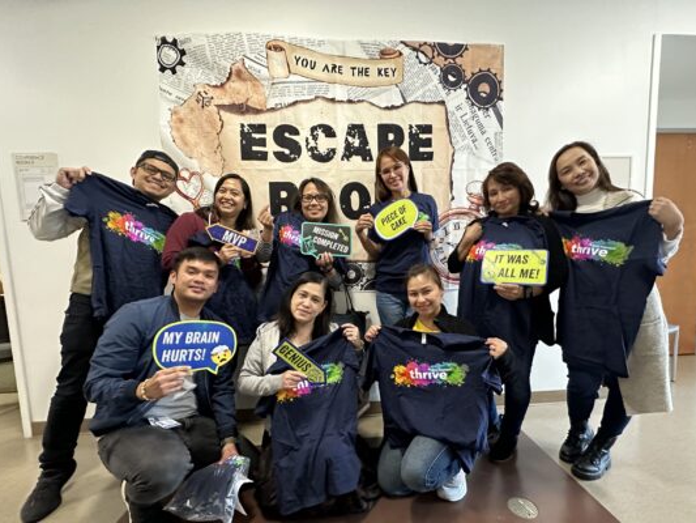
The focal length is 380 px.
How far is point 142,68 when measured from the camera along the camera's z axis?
233 centimetres

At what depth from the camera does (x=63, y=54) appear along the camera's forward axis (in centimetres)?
231

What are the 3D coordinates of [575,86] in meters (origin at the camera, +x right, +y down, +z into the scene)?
(1.54, -1.18, 2.47)

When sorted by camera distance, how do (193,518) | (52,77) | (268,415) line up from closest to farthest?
1. (193,518)
2. (268,415)
3. (52,77)

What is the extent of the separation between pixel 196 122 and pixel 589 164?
2.19m

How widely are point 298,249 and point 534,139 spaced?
5.83 ft

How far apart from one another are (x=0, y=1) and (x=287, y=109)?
1.72 meters

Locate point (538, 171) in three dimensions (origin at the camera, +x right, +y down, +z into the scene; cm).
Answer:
(131, -61, 252)

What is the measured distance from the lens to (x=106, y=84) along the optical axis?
2328 mm

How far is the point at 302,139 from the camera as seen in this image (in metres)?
2.40

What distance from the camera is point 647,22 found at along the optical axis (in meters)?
2.45

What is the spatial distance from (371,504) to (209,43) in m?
2.65

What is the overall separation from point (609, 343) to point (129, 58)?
3.03m

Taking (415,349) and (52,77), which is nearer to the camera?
(415,349)

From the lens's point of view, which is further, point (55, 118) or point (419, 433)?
point (55, 118)

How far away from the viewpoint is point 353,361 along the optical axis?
1699 mm

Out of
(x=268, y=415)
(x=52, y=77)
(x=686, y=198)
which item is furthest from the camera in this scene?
(x=686, y=198)

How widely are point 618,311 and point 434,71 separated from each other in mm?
1770

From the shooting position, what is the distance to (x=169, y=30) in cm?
231

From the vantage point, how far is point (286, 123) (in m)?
2.39

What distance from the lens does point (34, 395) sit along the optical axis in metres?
2.49

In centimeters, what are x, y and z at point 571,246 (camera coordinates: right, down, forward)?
(106, -7, 174)

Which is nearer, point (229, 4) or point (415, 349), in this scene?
point (415, 349)
